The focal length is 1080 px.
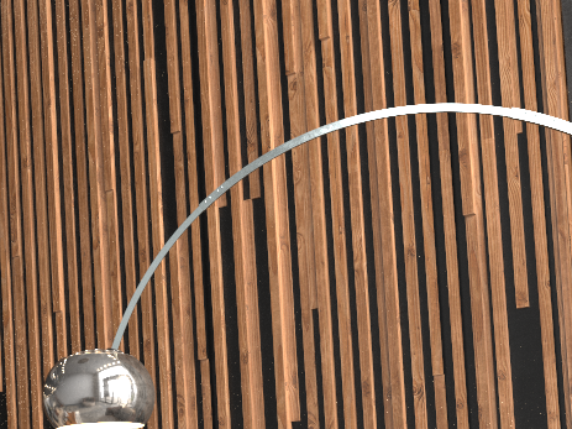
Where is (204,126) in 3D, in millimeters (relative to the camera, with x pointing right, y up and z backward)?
(-364, 376, -4993)

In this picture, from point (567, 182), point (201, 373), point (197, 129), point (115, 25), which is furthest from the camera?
point (115, 25)

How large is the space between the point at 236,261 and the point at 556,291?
137 centimetres

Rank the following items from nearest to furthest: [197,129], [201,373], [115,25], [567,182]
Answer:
[567,182] < [201,373] < [197,129] < [115,25]

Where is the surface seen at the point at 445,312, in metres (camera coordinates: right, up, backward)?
(0.62, -0.38, -4.29)

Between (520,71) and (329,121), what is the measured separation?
2.56 ft

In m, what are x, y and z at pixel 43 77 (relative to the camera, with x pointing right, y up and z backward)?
(-1.18, 0.66, -5.51)

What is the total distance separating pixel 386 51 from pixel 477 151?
0.60m

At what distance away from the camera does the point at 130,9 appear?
5349mm

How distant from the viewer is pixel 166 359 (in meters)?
4.82

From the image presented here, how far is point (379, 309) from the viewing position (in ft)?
14.5

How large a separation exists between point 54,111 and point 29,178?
0.34 metres

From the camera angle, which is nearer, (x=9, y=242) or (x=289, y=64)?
(x=289, y=64)

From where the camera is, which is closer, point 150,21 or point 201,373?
point 201,373

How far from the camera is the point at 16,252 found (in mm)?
5379

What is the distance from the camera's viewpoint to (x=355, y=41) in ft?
15.6

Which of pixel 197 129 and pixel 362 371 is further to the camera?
pixel 197 129

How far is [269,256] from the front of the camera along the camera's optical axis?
4668 millimetres

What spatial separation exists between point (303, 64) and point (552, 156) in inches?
45.9

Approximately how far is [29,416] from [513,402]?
238 centimetres

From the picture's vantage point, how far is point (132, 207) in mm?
5123

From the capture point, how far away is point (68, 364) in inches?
115

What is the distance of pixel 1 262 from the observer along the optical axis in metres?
5.42
